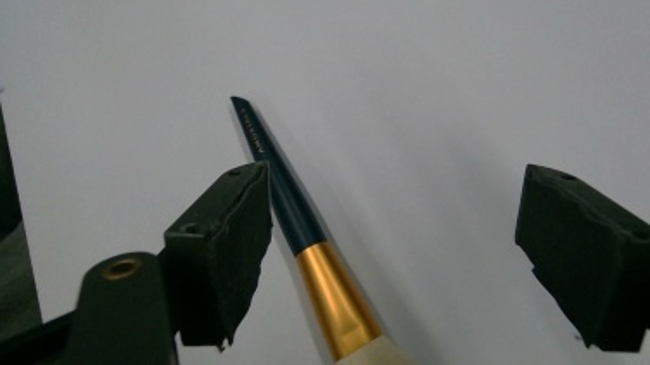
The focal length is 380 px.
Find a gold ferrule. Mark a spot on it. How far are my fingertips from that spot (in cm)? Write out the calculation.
Where the fingertips would meet: pixel (386, 186), depth ≈ 11.2 cm
Gold ferrule: pixel (346, 319), depth ≈ 15.5 cm
Forward = object depth - fingertip depth = 15.5 - 11.2 = 4.3 cm
Right of the fingertips ≈ -1.3 cm
Down from the fingertips ≈ 5.8 cm
Straight-line distance = √(forward² + right² + down²) = √(4.3² + (-1.3)² + 5.8²) = 7.3 cm
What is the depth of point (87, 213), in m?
0.19
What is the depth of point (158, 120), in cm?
21.1
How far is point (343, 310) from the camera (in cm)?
15.7
